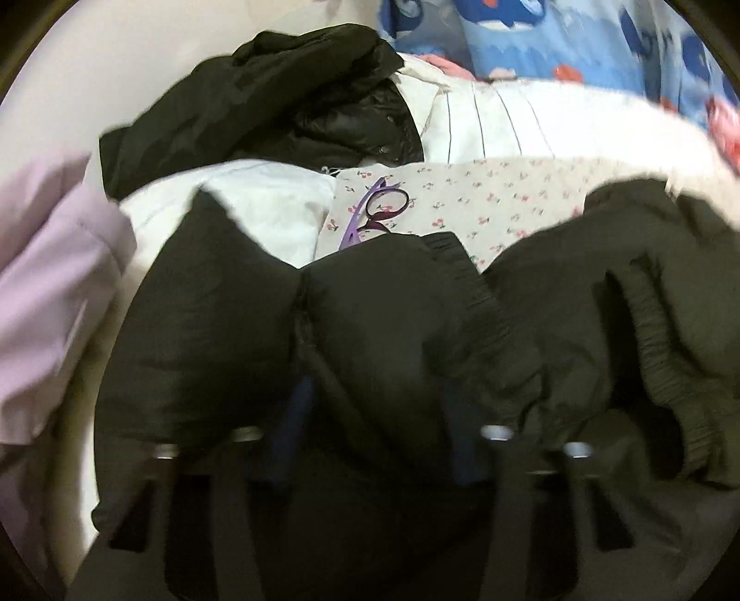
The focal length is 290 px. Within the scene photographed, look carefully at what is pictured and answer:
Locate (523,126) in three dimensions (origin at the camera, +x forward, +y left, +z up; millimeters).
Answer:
(345, -250, 299)

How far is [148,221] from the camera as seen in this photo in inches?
6.50

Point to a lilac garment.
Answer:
(46, 277)

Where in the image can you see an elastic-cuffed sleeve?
[656, 333]

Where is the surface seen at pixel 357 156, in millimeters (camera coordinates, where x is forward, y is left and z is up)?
(357, 18, 213)

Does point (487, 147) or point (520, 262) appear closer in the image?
point (520, 262)

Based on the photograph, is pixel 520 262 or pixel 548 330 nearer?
pixel 548 330

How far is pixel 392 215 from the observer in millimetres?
290

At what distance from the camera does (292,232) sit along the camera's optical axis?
23.1 cm

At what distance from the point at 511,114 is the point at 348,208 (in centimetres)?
35.9

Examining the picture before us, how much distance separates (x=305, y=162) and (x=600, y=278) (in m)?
0.364

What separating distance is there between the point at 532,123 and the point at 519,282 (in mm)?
407

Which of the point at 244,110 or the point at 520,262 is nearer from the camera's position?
the point at 520,262

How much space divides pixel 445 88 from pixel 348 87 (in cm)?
26.9

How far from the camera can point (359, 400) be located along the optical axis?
11.0 cm

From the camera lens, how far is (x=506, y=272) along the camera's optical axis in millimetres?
150

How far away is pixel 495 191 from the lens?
0.285 meters

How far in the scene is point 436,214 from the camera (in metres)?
0.279

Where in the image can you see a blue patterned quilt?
[578, 36]

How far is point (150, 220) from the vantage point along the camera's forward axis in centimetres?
16.6

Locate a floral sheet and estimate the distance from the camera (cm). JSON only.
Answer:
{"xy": [486, 198], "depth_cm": 28.0}
